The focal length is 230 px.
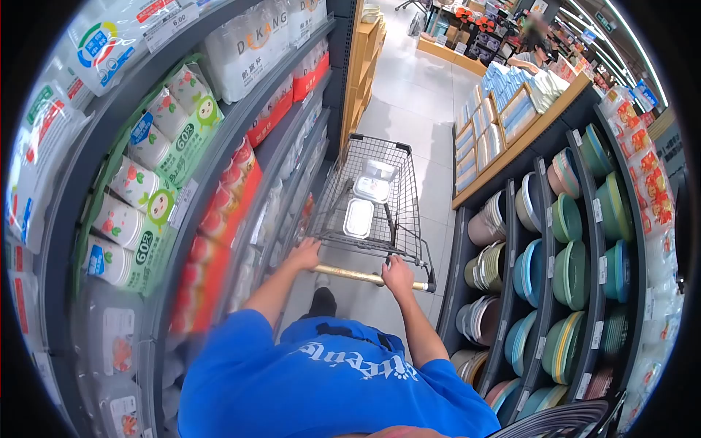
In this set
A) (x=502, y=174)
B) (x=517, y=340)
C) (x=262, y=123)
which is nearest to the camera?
(x=262, y=123)

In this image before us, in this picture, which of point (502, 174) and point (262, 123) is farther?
point (502, 174)

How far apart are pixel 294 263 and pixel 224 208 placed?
24.9 cm

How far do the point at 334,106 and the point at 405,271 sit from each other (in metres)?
1.069

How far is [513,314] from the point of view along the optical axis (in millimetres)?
1016

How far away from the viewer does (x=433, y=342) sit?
469 mm

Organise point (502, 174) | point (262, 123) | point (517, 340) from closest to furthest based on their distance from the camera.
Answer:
point (262, 123)
point (517, 340)
point (502, 174)

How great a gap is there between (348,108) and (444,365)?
1.437 m

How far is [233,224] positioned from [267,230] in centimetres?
32.4

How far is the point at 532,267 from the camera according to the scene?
0.864m

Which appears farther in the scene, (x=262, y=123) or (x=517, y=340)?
(x=517, y=340)

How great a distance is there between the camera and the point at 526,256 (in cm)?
91.9

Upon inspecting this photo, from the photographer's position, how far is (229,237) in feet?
1.974

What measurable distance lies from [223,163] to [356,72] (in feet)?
3.373

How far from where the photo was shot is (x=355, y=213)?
49.98 inches

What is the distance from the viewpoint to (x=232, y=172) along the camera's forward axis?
538 millimetres

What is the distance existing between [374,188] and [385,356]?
41.30 inches

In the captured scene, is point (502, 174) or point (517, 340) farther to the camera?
point (502, 174)

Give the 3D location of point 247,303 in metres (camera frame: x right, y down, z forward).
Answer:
(-0.237, 0.178, 0.467)

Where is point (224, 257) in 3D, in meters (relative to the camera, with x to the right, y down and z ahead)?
(-0.364, 0.088, 0.587)

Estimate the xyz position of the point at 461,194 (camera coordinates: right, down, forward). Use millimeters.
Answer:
(1010, -292, 1824)

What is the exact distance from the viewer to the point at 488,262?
4.161 feet

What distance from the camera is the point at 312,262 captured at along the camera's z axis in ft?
2.211
